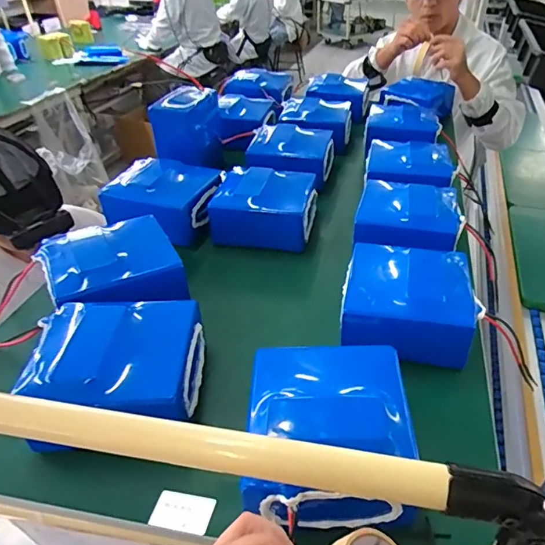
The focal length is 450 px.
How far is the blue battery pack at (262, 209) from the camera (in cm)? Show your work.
Edge pixels: (207, 208), (316, 208)
Actual size: about 17.4 cm
Size in pixels = 316 - 207 = 109 px
Depth = focal length * actual size / size in pixels = 450 * 17.4 / 109 = 71.8 cm
